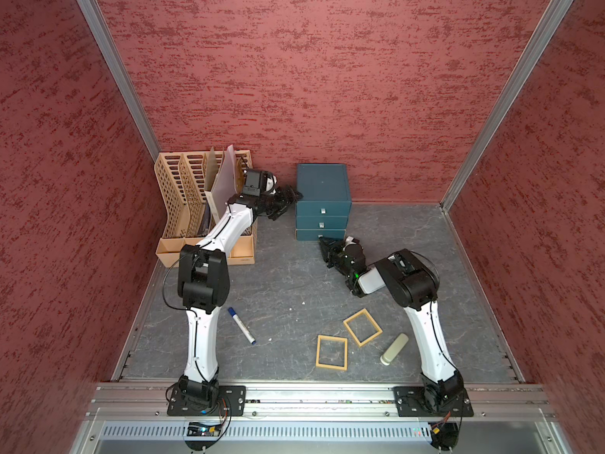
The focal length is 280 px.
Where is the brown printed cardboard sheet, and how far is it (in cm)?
(210, 161), 98.7 cm
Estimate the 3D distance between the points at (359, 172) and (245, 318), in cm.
70.8
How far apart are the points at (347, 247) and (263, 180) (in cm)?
33.9
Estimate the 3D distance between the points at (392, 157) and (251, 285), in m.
0.724
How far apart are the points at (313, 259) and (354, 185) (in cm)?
38.4
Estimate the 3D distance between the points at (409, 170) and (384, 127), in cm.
24.6
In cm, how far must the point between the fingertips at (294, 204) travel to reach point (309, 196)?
6.2
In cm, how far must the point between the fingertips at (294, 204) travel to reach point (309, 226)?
10.6
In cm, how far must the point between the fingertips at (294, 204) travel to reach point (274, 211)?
11.5
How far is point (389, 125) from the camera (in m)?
0.980
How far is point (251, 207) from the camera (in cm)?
71.2
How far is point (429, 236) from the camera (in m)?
1.128
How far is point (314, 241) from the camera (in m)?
1.095
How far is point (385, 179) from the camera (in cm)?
117.5
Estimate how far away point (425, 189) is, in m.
1.221
